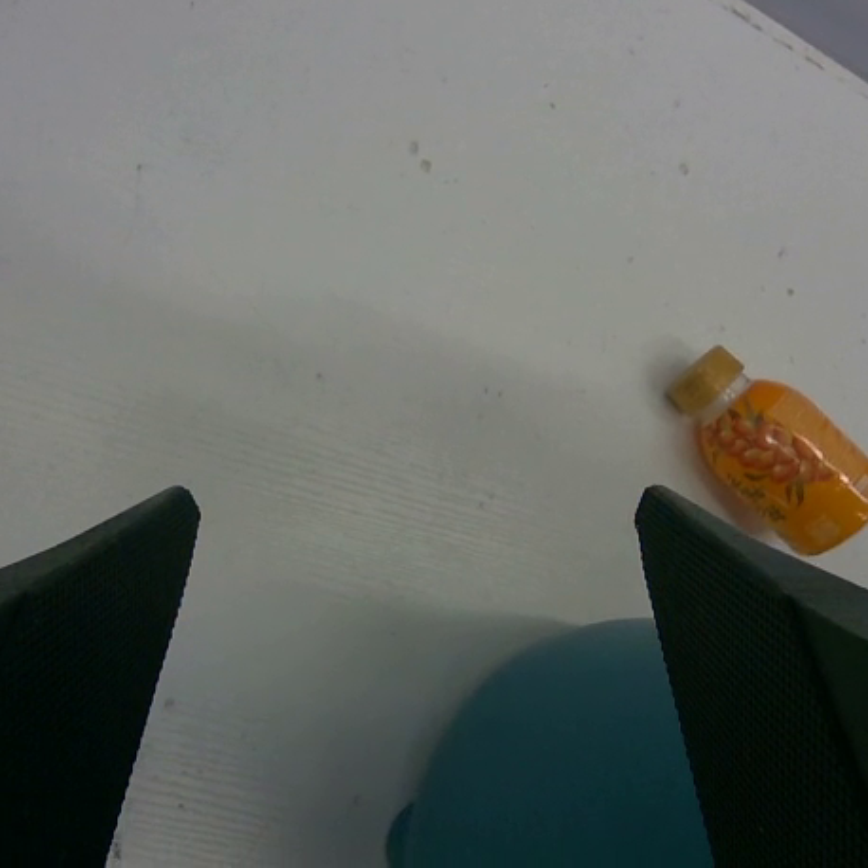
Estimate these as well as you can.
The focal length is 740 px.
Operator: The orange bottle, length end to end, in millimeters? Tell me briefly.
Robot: Somewhere around 119 mm.
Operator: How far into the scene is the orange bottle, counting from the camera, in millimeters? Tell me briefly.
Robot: Depth: 382 mm.
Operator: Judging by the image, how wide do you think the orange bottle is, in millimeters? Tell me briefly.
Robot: About 60 mm.
